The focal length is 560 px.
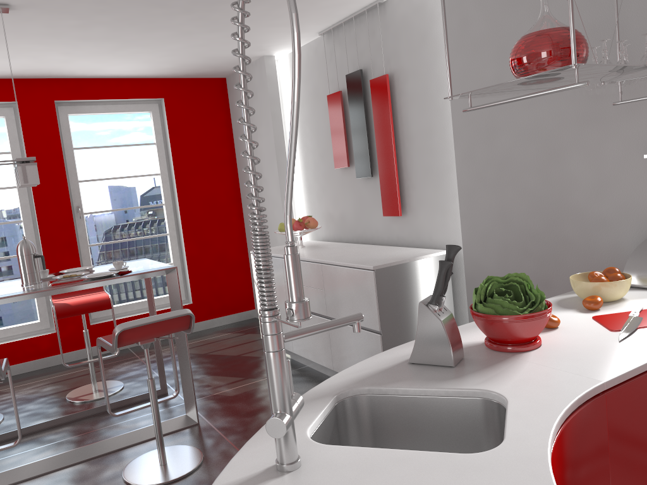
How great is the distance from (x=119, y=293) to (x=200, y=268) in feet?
2.74

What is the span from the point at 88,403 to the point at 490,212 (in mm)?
3114

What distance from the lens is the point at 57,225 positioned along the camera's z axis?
202 inches

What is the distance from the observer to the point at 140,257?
18.6 feet

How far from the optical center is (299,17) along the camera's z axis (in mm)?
4069

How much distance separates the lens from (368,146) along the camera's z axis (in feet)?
13.9

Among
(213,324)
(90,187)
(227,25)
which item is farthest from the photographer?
(213,324)

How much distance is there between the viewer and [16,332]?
510 centimetres

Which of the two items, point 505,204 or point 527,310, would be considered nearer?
point 527,310

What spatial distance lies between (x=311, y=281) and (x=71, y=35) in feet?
7.86

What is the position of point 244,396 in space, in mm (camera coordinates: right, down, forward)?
(-542, 1065, 3862)

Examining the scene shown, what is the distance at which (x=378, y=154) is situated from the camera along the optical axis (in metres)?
4.12

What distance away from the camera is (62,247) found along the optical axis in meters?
5.17

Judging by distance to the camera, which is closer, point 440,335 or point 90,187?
point 440,335

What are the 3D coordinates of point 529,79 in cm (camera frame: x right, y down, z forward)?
(55, -44, 150)

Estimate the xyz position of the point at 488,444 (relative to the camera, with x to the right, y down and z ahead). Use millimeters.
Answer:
(397, 485, 1346)

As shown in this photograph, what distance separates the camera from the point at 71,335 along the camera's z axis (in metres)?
5.24

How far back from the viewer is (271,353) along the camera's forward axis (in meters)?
1.04

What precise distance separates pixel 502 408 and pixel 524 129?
1.90 metres

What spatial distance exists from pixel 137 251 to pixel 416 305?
10.7 feet

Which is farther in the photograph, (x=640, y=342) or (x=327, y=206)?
(x=327, y=206)

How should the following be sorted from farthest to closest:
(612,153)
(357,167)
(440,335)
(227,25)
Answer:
(357,167), (227,25), (612,153), (440,335)

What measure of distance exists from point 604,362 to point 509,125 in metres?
1.75
